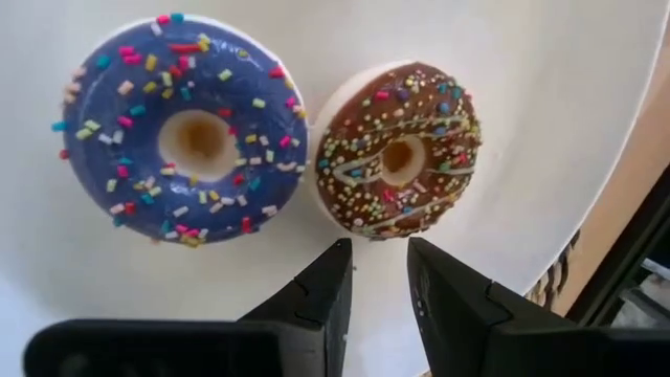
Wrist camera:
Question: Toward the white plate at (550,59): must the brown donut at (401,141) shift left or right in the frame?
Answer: right

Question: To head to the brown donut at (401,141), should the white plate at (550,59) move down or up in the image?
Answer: down

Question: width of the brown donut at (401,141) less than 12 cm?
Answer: yep

